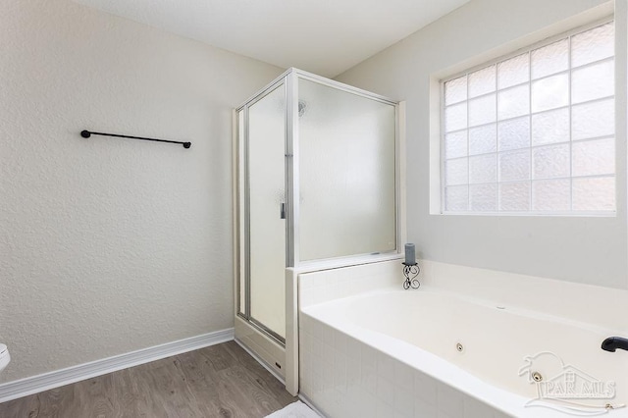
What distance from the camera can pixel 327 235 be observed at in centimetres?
212

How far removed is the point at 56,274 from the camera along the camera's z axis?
1942 mm

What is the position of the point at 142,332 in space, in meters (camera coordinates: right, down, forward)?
(-1.24, 0.89, 2.23)

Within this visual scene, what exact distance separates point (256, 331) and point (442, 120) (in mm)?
2101

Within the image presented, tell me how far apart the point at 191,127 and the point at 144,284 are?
125 cm

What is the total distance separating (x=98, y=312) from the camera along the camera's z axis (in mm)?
2072

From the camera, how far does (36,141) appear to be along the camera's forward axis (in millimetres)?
1881

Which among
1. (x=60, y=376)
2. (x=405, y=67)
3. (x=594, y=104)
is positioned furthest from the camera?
(x=405, y=67)

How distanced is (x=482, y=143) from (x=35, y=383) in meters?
3.22

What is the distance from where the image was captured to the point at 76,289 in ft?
6.56

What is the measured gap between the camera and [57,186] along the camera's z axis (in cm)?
194

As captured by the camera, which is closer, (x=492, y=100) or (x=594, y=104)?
(x=594, y=104)

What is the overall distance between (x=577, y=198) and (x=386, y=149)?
48.3 inches

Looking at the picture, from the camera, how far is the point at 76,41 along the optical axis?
2010 millimetres

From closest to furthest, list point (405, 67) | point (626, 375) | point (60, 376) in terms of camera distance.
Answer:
point (626, 375)
point (60, 376)
point (405, 67)

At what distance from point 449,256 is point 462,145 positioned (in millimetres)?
800

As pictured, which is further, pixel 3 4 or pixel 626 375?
pixel 3 4

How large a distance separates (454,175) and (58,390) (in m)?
2.96

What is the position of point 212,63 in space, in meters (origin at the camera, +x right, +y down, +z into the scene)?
(-0.84, -1.21, 2.56)

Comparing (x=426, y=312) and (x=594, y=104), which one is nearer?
(x=594, y=104)

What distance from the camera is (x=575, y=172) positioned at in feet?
5.55

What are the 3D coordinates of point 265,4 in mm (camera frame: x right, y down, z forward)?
(-323, -1360, 2049)

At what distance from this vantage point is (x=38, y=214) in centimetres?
189
